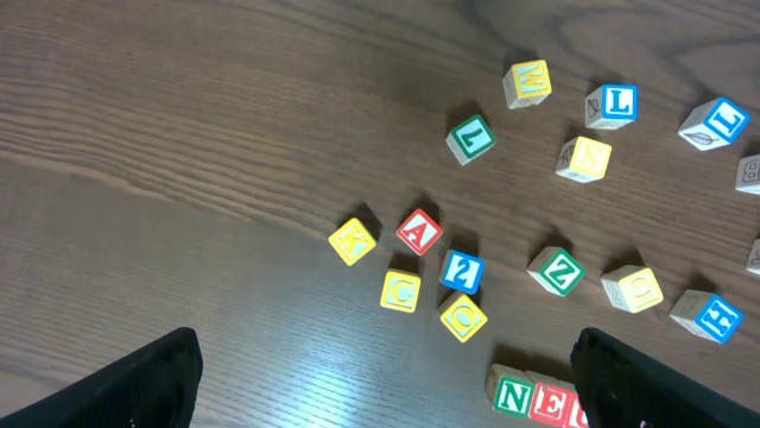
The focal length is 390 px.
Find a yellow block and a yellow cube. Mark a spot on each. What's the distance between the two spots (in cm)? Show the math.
Yellow block: pixel (401, 285), depth ≈ 32.4 cm
Yellow cube: pixel (352, 241), depth ≈ 32.7 cm
Offset in the image plane ≈ 5.6 cm
Depth offset = 32.7 − 32.4 = 0.3 cm
Straight-line distance = √(offset in the image plane² + depth offset²) = √(5.6² + 0.3²) = 5.6 cm
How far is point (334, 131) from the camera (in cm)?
36.3
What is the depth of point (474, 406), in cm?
34.7
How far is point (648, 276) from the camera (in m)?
0.32
